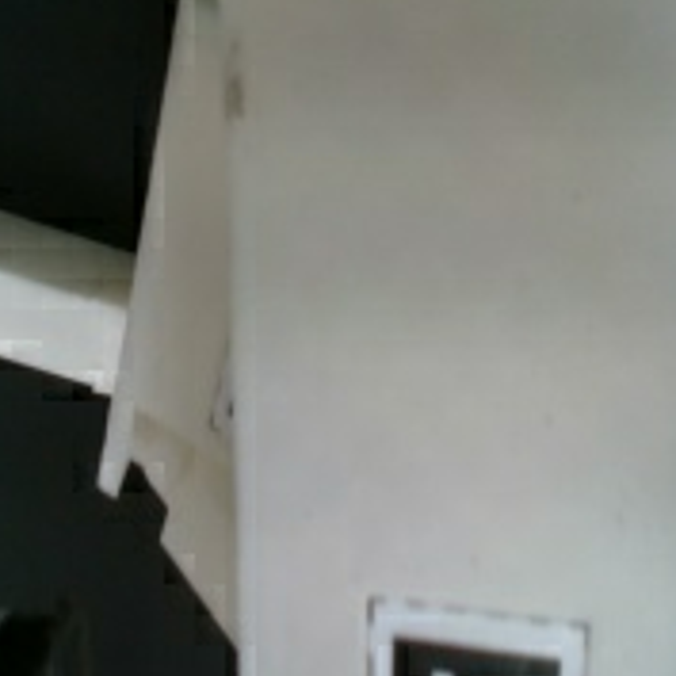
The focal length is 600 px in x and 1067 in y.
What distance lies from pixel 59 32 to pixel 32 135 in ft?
0.088

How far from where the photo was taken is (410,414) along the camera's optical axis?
0.073m

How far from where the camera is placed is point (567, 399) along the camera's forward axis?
7.0 cm

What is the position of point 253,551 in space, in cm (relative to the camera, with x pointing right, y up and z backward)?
(-1.1, -1.6, -8.0)

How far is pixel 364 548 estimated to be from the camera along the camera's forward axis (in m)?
0.077

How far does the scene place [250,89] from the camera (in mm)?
68

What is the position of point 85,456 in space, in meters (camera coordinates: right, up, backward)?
(-0.109, -0.029, -0.264)

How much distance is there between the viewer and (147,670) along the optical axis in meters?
0.288

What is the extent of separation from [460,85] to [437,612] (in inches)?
1.47

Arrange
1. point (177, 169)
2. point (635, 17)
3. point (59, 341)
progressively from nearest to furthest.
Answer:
1. point (635, 17)
2. point (177, 169)
3. point (59, 341)

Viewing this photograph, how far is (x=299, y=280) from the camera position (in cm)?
7.2

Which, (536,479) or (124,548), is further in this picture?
(124,548)

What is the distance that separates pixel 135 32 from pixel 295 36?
185 mm

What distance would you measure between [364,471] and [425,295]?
0.59 inches

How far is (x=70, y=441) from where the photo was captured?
264 millimetres

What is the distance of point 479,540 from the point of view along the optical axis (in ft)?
0.246

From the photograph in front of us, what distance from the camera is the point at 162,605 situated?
10.99 inches

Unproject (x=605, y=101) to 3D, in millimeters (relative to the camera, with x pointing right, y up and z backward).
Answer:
(28, 14, -63)

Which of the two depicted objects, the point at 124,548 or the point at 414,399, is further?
the point at 124,548

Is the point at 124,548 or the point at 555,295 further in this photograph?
the point at 124,548

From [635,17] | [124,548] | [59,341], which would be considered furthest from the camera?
[124,548]

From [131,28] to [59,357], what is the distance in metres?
0.074
